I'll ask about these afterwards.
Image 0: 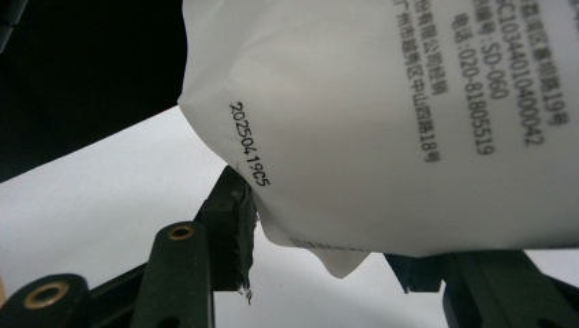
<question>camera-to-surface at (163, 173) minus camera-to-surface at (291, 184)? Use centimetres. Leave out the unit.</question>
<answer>21.5</answer>
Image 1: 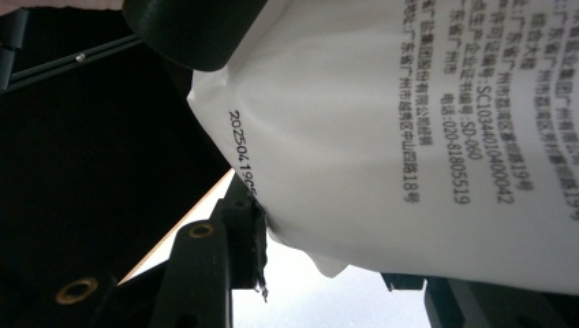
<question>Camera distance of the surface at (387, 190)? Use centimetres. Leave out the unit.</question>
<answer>6.1</answer>
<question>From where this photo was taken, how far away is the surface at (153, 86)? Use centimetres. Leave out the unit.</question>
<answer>112.3</answer>
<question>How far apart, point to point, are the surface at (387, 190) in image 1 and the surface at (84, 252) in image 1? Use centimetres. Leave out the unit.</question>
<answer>102.8</answer>
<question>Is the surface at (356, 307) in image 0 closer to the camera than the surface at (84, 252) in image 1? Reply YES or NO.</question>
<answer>YES</answer>
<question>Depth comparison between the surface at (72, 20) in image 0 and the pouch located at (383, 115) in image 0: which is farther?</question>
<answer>surface at (72, 20) in image 0</answer>
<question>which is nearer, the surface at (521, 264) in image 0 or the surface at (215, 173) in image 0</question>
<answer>surface at (521, 264) in image 0</answer>
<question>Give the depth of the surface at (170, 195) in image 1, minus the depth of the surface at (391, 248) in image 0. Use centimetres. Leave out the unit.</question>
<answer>101.7</answer>
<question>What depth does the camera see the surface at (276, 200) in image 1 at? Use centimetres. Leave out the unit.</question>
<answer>7.8</answer>
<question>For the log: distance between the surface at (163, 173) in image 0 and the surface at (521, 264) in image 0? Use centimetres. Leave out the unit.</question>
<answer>28.1</answer>
